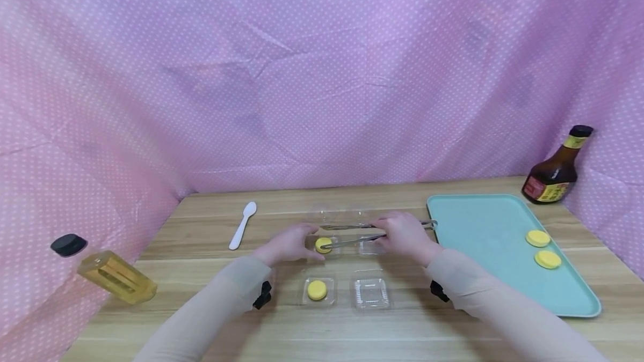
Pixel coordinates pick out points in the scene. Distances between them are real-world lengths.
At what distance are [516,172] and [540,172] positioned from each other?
0.121 m

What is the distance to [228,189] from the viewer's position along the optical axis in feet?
2.492

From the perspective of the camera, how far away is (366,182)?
2.327ft

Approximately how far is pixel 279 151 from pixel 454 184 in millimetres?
497

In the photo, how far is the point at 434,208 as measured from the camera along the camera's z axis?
590 millimetres

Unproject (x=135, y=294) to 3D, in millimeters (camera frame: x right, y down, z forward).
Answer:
(-360, 244, 497)

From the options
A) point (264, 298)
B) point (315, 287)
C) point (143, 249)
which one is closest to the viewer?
point (264, 298)

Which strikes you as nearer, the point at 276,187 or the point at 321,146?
the point at 321,146

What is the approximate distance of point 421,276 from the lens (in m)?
0.462

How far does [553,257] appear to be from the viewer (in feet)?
1.458

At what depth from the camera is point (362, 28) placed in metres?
0.476

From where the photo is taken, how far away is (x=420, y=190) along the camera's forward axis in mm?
682

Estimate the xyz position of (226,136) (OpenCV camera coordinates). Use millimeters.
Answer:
(-244, -125, 651)

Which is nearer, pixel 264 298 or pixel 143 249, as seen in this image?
pixel 264 298

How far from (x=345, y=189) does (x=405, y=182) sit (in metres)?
0.177

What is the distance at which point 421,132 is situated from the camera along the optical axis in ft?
1.955

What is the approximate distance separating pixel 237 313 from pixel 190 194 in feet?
1.750

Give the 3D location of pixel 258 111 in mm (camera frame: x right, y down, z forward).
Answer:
(-152, -185, 610)

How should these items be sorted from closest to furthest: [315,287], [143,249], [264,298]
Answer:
[264,298], [315,287], [143,249]

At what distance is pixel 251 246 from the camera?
58.3 cm

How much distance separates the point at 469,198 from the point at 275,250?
48.3cm

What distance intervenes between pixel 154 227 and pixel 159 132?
26.4 centimetres

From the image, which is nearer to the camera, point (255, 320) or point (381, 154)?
point (255, 320)
